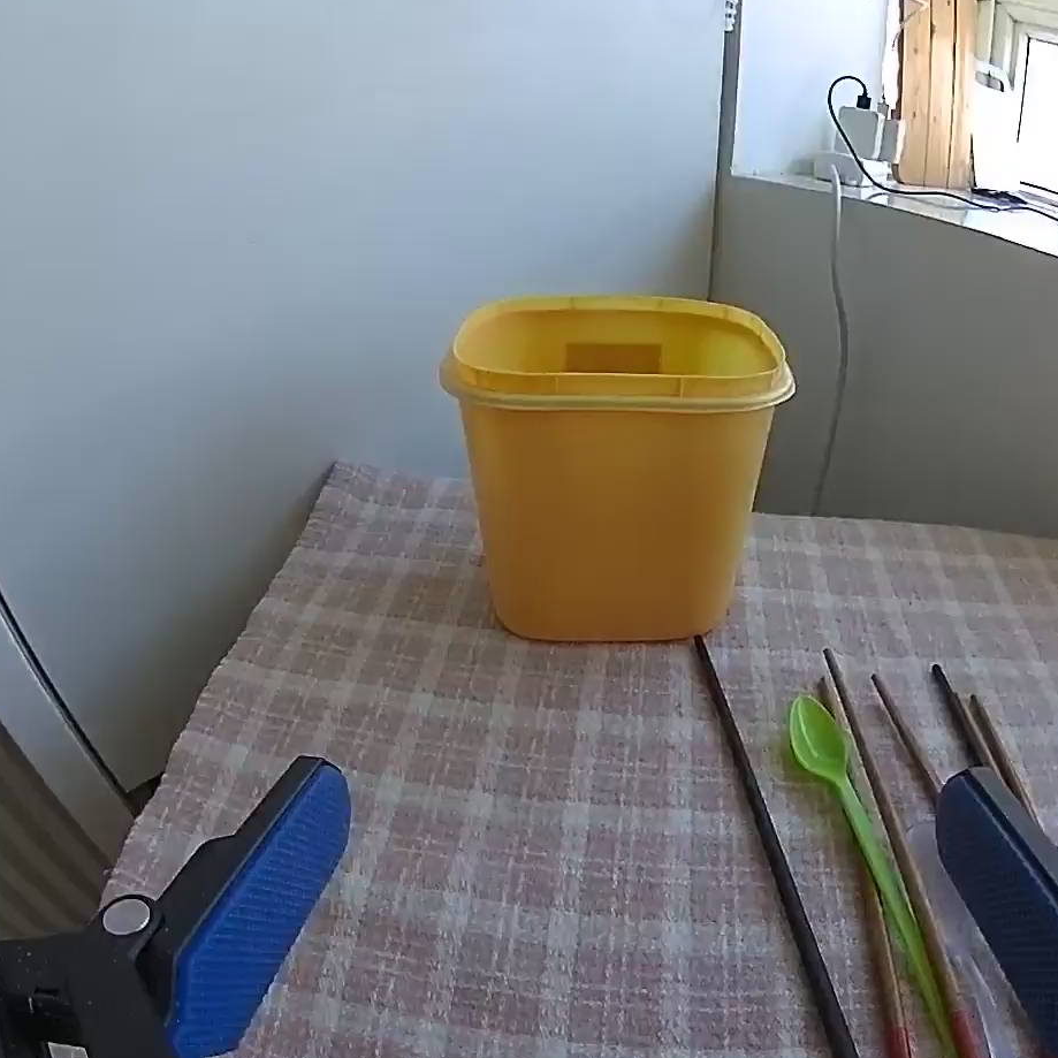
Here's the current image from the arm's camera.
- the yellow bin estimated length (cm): 16.9
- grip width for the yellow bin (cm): 11.7
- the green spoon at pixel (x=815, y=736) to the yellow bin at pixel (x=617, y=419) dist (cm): 15.1
